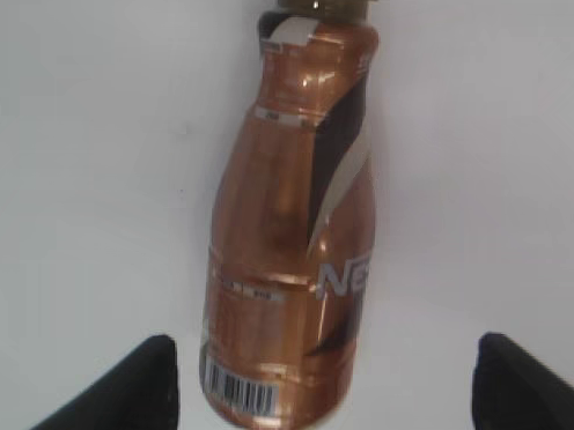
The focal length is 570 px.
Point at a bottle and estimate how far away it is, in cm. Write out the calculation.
Position in the image: (294, 210)
Opposite edges: (218, 192), (374, 206)
Apparent span = √((374 − 218)² + (206 − 192)²) = 157 px
Real span ≈ 5.2 cm
Depth = focal length × real span ÷ apparent span = 570 × 5.2 ÷ 157 = 18.9 cm
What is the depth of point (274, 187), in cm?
17.3
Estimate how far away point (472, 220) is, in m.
0.230
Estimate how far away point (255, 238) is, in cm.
17.6
